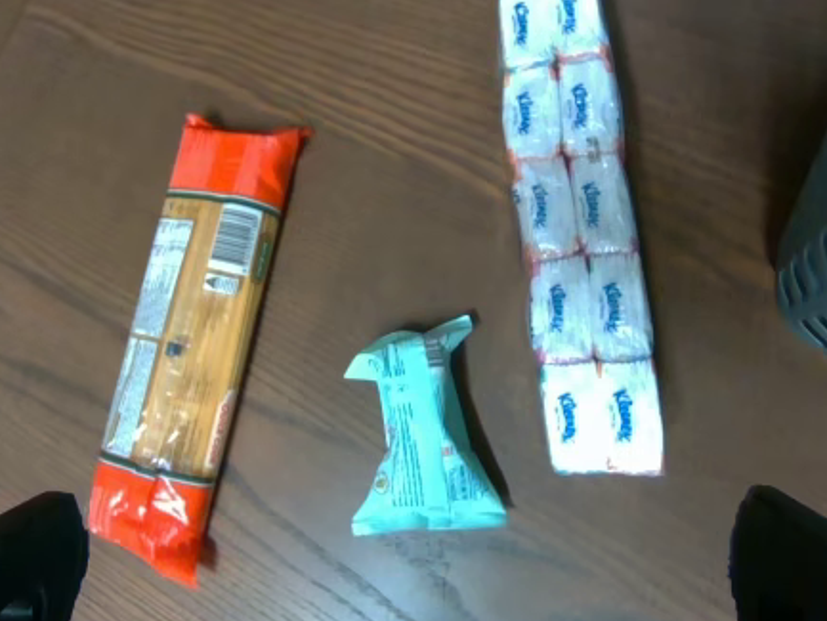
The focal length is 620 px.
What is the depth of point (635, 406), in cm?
28.7
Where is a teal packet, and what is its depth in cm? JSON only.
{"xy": [430, 493], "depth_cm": 34.2}
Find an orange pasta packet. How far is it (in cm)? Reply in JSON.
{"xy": [214, 243], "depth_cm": 40.4}
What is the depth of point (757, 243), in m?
0.35
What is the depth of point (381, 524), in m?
0.35
